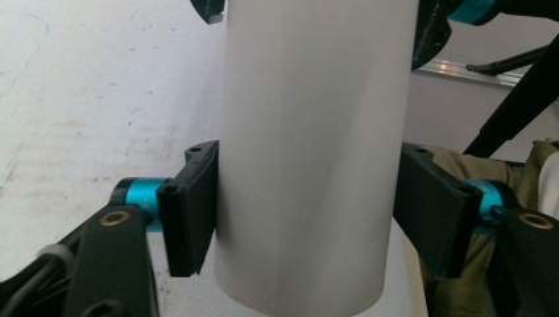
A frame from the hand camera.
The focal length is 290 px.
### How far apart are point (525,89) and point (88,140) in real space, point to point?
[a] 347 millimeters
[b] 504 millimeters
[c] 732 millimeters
b

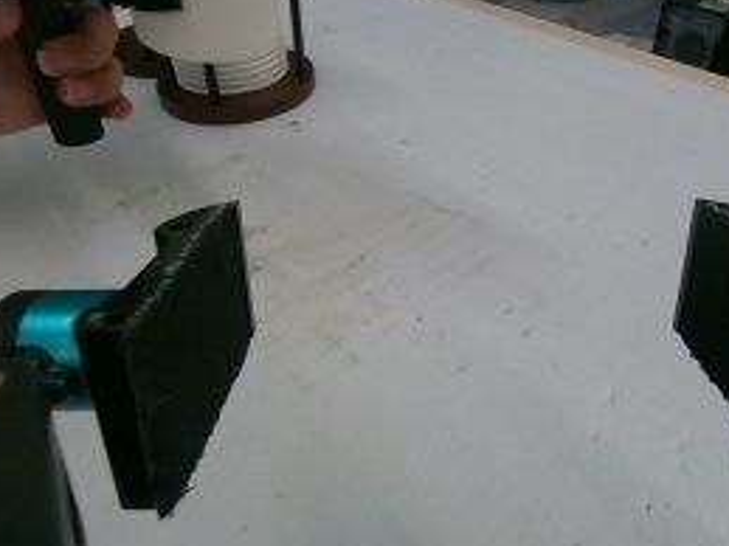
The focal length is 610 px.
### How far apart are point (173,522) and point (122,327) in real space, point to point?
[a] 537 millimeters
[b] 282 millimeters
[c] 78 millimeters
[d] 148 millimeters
d

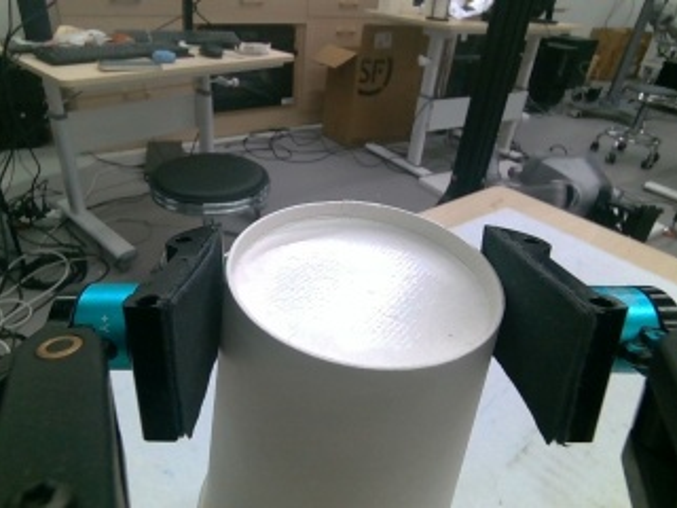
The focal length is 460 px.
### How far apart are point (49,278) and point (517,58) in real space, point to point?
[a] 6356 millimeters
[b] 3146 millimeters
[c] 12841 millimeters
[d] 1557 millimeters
d

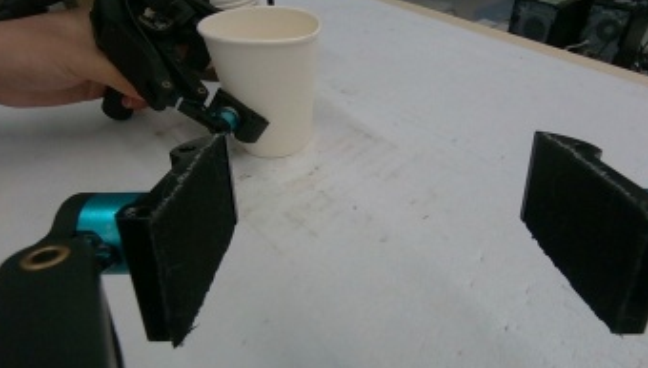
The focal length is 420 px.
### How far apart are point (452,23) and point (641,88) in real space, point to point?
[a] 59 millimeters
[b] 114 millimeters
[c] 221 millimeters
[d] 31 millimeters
c

